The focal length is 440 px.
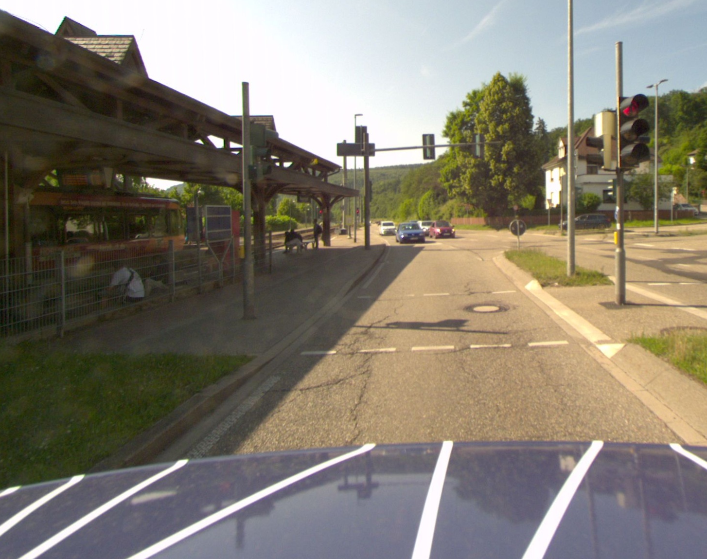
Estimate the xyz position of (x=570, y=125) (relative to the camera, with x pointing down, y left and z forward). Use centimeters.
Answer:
(-334, -478, 866)

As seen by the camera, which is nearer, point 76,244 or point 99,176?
point 99,176

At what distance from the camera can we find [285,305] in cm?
975

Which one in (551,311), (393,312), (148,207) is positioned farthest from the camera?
(148,207)

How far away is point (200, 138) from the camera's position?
13.9m

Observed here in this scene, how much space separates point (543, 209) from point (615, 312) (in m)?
43.8

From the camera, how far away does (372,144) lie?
74.7ft

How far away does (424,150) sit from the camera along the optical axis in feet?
75.4

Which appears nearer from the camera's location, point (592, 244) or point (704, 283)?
point (704, 283)

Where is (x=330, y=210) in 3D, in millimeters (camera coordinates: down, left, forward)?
(-4254, 1089, 27726)

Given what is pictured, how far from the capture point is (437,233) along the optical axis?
34182 millimetres

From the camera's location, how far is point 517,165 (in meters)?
44.1

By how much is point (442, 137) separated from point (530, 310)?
47828mm

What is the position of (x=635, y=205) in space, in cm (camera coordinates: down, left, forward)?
(-765, -3043, 4188)

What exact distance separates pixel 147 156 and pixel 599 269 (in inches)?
470

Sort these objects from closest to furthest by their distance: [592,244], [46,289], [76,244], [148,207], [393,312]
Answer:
[46,289] < [393,312] < [76,244] < [592,244] < [148,207]

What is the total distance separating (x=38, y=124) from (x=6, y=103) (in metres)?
0.43

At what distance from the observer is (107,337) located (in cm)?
800

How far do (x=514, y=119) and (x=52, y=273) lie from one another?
45071 mm

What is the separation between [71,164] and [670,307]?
38.0 feet

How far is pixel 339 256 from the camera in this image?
68.7ft

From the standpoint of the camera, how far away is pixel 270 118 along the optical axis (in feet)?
74.2

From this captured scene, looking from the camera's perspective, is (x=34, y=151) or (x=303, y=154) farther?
(x=303, y=154)
